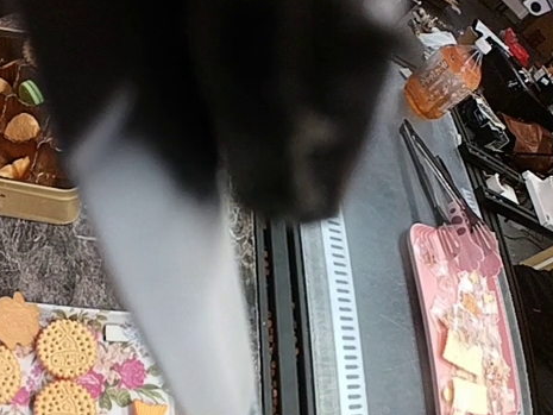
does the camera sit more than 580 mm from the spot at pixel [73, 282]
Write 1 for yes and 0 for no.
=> 0
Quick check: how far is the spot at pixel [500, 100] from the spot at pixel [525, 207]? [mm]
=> 2771 mm
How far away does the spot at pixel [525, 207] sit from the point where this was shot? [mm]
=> 851 mm
